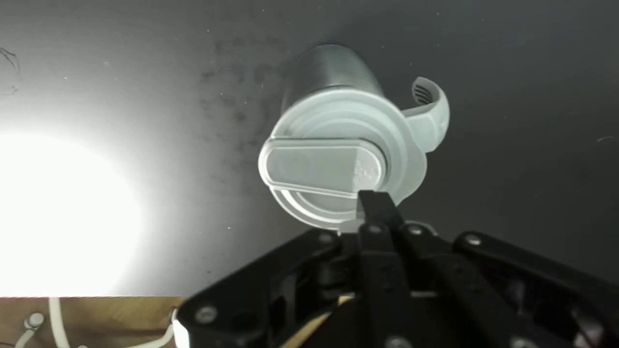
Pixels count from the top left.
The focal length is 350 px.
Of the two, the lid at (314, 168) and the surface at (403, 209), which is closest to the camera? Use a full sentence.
Checking the lid at (314, 168) against the surface at (403, 209), the one with less depth is the lid at (314, 168).

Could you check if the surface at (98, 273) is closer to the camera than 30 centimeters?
no

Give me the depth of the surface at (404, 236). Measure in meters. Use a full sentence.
The camera is separated from the surface at (404, 236) by 0.125 meters.

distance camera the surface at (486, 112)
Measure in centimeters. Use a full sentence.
The surface at (486, 112) is at a depth of 43.4 centimeters.

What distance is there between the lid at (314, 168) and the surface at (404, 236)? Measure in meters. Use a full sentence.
A string stretched from the lid at (314, 168) to the surface at (404, 236) would measure 0.081 meters.

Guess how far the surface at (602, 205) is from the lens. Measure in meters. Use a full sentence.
The distance from the camera to the surface at (602, 205) is 0.487 meters.

